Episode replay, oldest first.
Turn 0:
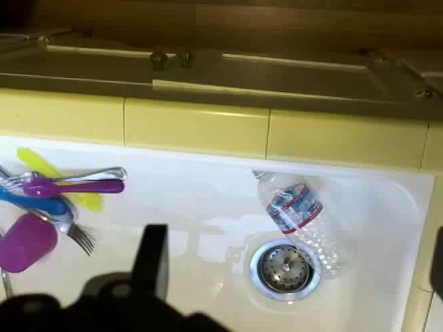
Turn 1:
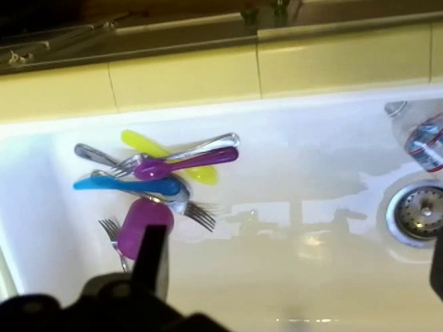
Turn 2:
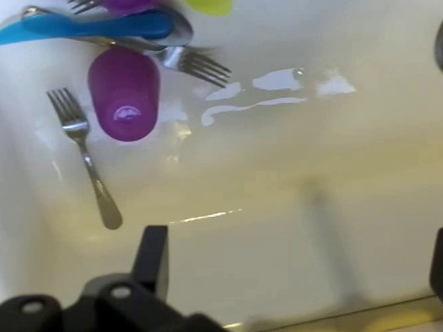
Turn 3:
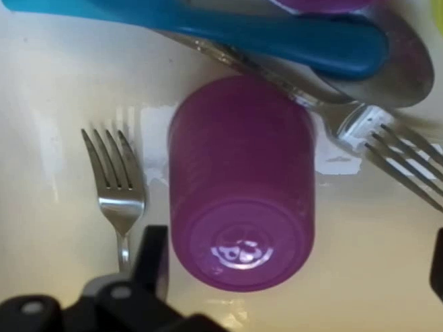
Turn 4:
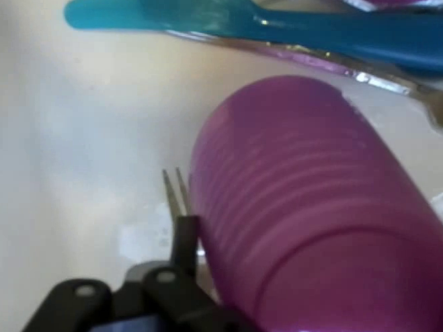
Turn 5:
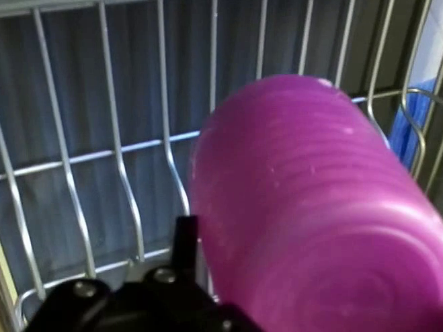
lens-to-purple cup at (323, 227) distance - 12cm
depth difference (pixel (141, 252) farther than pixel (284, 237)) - 23cm
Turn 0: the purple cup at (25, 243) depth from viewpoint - 74cm
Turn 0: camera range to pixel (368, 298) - 68cm
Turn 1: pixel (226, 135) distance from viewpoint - 70cm
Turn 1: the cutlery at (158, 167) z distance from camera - 72cm
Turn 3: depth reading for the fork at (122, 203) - 27cm
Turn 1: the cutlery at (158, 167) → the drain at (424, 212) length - 38cm
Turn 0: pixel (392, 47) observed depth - 131cm
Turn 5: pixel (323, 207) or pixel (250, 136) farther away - pixel (250, 136)
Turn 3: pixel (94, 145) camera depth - 26cm
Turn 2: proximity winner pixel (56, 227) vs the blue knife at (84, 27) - the blue knife at (84, 27)
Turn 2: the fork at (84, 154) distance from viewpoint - 56cm
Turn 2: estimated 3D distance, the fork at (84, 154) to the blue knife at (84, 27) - 15cm
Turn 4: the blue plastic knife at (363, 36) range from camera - 21cm
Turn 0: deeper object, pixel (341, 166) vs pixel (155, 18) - pixel (155, 18)
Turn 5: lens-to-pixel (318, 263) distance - 12cm
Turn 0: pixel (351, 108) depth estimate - 52cm
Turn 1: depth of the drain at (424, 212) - 70cm
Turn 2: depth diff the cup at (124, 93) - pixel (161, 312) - 35cm
